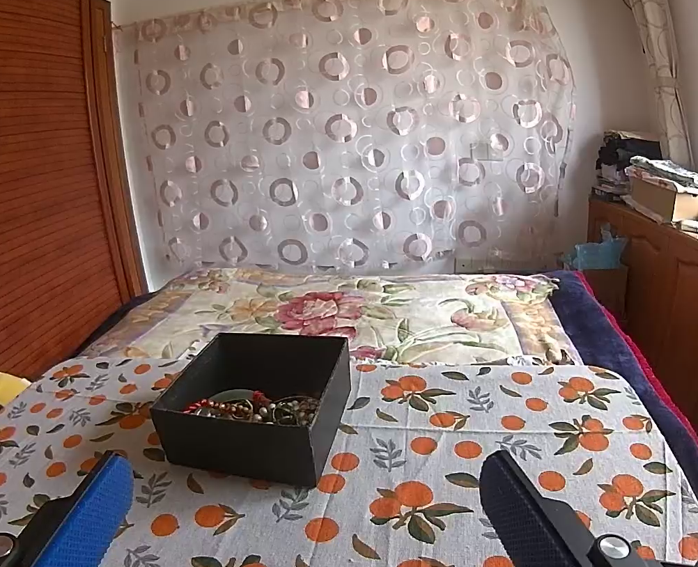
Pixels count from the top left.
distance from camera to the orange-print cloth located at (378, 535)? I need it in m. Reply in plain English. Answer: Approximately 0.23 metres.
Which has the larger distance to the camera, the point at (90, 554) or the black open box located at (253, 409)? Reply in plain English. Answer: The black open box located at (253, 409) sits farther back.
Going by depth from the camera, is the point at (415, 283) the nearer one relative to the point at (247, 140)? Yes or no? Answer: Yes
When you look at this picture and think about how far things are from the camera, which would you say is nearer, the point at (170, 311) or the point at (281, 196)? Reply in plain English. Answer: Pretty sure it's the point at (170, 311).
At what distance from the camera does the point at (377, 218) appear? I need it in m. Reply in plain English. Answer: The depth is 2.18 metres.
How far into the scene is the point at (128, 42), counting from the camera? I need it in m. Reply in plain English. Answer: Roughly 1.94 metres from the viewpoint.
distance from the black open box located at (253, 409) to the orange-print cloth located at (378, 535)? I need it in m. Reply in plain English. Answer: About 0.15 metres, straight-line.
